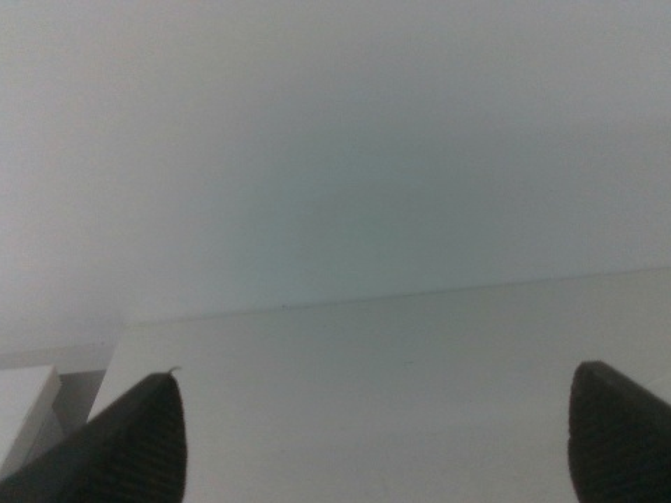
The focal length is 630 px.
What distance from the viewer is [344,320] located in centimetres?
68.0

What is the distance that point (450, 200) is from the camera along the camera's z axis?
66.4 centimetres

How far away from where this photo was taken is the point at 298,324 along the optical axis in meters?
0.68

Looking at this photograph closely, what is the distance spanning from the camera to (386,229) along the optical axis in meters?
0.68

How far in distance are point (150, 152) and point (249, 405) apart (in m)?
0.26

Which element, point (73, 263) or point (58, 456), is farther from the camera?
point (73, 263)

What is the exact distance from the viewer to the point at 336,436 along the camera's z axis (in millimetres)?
531

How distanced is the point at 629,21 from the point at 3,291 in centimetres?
68.6

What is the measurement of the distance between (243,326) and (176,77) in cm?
26.5

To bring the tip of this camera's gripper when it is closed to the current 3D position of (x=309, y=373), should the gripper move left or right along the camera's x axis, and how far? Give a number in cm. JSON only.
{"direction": "left", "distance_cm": 3.3}

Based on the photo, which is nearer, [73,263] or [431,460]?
[431,460]

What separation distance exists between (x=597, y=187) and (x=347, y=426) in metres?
0.37

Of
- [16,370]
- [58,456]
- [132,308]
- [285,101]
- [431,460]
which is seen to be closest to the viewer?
[58,456]

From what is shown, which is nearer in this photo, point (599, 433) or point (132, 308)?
point (599, 433)

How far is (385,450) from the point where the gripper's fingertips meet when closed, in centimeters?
41.4

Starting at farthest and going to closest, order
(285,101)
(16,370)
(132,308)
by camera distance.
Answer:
(132,308) > (16,370) > (285,101)

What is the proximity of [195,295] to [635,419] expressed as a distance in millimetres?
644

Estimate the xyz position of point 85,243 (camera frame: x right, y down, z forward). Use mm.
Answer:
(-257, -8, 667)

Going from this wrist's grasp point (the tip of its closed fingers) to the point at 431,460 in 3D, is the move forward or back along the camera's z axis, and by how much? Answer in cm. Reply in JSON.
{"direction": "forward", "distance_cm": 37.8}

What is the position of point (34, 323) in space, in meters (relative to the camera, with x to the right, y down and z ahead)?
(-0.330, 0.079, 0.709)

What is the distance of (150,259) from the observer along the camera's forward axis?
680 millimetres

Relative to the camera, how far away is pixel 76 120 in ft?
1.99

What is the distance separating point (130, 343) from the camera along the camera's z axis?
682mm

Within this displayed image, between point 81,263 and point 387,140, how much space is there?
345 millimetres

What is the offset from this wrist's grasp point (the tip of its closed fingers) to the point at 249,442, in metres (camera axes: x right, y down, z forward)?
(-0.080, 0.129, 0.414)

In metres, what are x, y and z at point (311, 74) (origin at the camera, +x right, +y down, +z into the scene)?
(-0.023, -0.166, 0.598)

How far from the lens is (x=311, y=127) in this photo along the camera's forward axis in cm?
62.1
